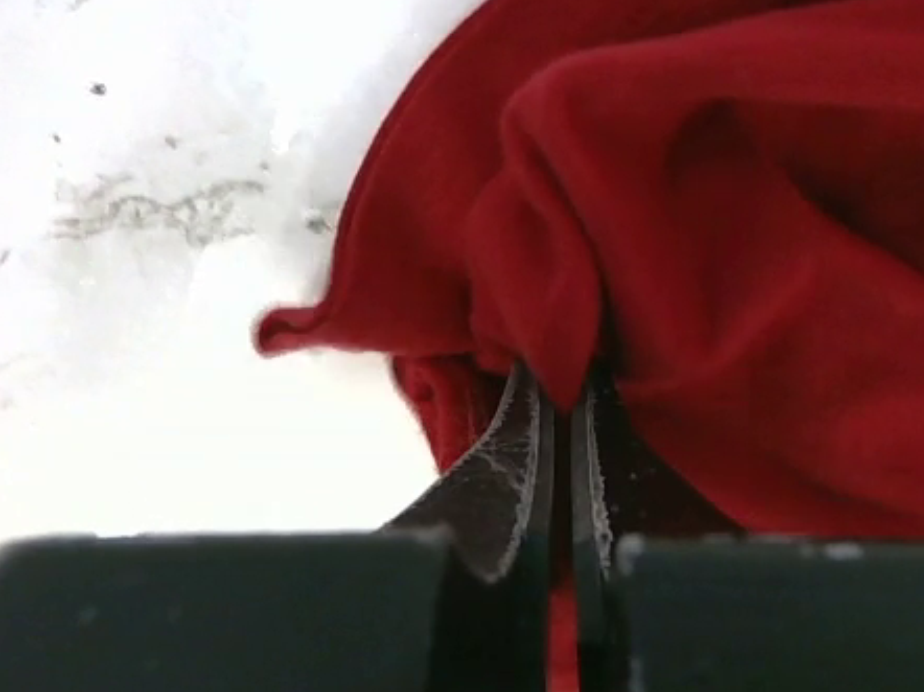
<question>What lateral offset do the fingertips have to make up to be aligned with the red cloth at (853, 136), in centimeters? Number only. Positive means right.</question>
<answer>5.0</answer>
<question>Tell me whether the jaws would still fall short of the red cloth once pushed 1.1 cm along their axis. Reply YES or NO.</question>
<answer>YES</answer>
